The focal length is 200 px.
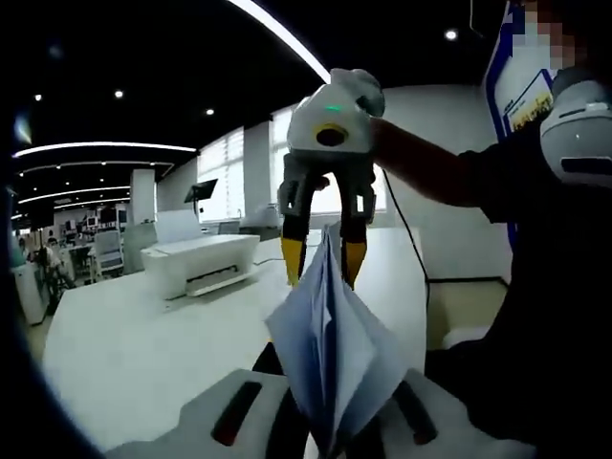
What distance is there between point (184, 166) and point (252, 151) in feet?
9.293

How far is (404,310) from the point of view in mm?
386

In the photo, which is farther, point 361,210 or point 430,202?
point 430,202

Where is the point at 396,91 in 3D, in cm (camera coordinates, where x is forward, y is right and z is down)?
(213.8, 104.8, -189.1)

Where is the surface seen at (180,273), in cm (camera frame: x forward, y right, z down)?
(47.1, -40.5, 12.9)

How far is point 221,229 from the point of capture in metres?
2.653

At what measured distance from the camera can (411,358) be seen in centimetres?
23.5

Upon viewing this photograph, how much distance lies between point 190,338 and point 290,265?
316 mm

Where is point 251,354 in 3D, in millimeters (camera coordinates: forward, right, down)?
(276, -114, 209)

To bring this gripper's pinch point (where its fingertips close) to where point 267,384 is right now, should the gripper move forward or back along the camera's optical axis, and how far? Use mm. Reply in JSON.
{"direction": "back", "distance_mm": 75}

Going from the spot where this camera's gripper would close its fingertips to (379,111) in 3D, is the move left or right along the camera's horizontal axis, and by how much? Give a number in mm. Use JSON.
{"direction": "right", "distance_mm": 55}

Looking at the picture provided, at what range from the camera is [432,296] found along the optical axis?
71.21 inches

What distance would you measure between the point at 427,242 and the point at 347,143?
2.419 m

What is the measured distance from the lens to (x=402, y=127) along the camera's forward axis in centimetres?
219.5

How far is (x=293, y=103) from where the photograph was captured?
2.785 m

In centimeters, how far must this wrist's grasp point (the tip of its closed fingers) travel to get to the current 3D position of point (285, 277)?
58.3

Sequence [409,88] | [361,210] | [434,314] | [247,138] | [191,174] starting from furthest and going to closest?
[191,174] → [247,138] → [409,88] → [434,314] → [361,210]

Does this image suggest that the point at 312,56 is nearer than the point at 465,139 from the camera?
Yes

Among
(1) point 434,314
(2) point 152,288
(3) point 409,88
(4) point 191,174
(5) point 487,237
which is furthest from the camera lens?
(4) point 191,174

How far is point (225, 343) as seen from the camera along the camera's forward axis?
0.977ft

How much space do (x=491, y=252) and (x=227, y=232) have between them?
3.510m

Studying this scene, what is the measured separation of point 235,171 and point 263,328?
3.722 meters

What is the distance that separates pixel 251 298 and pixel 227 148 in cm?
397.8

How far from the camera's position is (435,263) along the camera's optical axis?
2.162 metres

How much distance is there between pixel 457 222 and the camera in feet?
6.597

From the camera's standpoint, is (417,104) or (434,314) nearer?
(434,314)

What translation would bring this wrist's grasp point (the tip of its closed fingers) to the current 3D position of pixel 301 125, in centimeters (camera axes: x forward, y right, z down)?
(2.1, -1.2, -13.3)
